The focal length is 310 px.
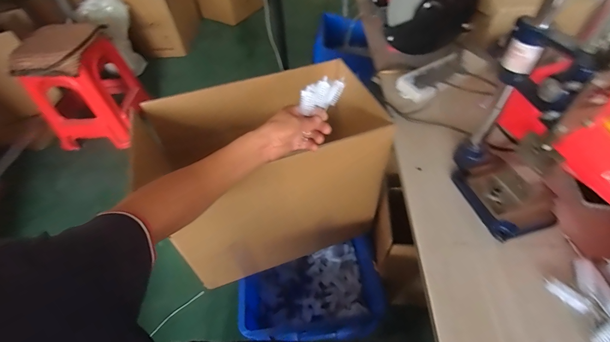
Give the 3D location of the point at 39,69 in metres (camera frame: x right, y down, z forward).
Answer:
(-1.190, -0.453, 1.372)

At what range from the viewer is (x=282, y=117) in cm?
53.4

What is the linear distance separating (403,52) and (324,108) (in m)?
0.445

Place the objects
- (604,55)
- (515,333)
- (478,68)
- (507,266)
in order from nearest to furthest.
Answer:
1. (604,55)
2. (515,333)
3. (507,266)
4. (478,68)

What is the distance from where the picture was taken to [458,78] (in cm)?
76.0

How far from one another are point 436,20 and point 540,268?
632mm

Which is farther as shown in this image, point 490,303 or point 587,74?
point 490,303

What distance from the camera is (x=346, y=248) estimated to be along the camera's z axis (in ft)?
3.799

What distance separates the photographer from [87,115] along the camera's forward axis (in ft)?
5.785

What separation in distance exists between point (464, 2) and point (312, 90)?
506mm

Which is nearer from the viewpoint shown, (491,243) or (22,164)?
(491,243)

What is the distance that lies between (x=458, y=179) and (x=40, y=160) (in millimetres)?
2177

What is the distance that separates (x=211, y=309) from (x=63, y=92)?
5.039 feet

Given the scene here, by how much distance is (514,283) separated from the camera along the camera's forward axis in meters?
0.465

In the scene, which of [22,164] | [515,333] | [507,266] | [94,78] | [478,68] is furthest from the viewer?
[22,164]

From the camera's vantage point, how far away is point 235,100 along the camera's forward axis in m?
0.838

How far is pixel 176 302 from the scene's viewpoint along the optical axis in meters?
1.278

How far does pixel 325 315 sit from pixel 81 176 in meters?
1.659

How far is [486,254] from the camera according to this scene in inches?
19.47

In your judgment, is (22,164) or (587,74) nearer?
(587,74)

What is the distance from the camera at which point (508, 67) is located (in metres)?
0.455

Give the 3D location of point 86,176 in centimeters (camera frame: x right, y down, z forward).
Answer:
(-130.3, 3.1, 182.8)

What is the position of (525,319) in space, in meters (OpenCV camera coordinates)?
(0.312, 0.211, 0.433)
